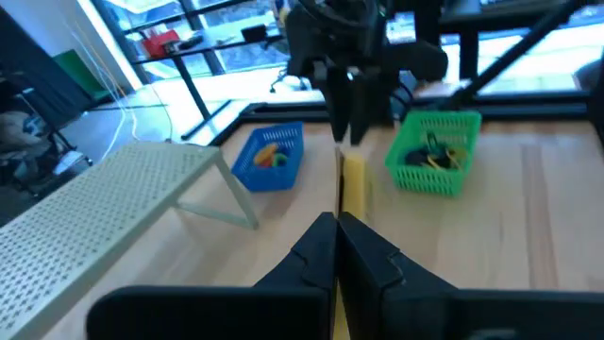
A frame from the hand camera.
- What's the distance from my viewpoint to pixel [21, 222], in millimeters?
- Around 406 mm.
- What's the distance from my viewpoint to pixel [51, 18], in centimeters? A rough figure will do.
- 354 cm.
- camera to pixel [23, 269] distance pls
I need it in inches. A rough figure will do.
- Maybe 13 in.
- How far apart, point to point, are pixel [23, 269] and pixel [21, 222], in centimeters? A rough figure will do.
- Approximately 12 cm.
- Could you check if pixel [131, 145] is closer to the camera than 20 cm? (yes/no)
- No.
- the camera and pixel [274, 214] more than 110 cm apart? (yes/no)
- No.
